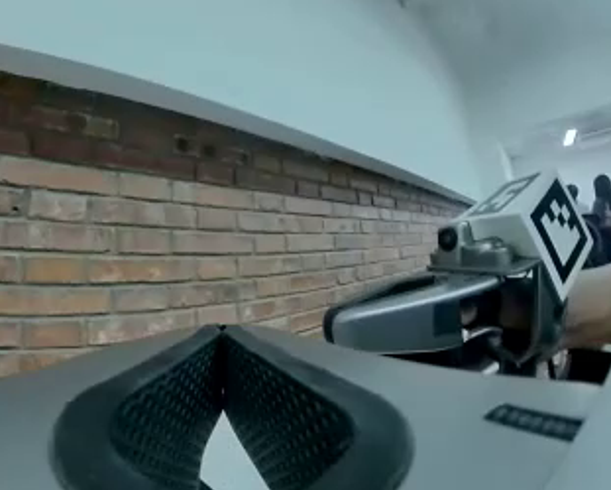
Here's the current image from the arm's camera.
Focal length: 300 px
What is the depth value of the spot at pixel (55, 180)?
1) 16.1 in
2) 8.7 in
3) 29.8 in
1
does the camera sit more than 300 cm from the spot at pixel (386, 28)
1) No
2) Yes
1
